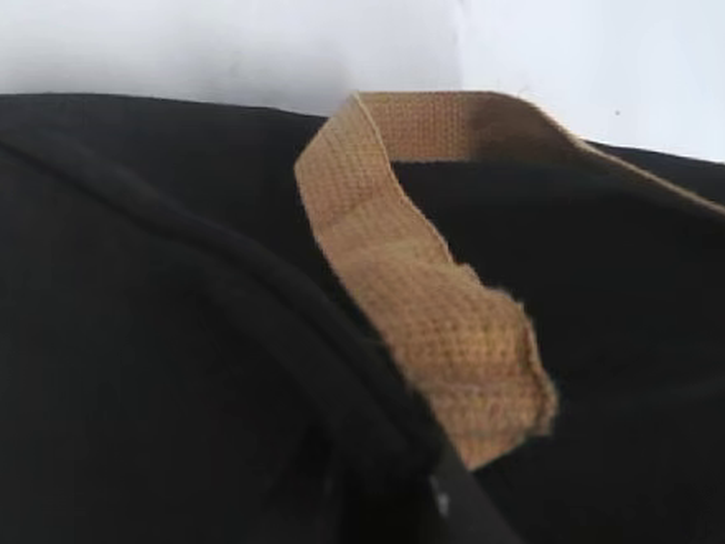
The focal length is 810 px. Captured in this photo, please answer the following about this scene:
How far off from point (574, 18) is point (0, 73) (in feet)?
0.815

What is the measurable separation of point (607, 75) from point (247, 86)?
18.5cm

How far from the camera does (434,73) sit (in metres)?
0.340

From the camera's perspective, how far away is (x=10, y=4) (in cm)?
25.9

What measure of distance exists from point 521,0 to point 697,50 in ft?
0.388

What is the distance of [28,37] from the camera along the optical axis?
10.33 inches

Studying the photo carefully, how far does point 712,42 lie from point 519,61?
0.130 m

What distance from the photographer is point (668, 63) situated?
409mm

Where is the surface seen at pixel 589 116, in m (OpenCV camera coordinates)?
(0.108, -0.074, 0.386)

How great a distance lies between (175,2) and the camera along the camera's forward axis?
0.932ft

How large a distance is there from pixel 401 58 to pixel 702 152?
0.630ft

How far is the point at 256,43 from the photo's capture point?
0.985 feet

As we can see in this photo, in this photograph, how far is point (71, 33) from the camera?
0.269 meters

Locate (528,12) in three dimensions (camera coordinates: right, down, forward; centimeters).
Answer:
(7.4, -11.6, 36.1)

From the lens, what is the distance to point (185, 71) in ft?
0.946

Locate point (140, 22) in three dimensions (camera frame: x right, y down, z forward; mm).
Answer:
(-76, -86, 279)

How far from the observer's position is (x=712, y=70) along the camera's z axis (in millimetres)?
426
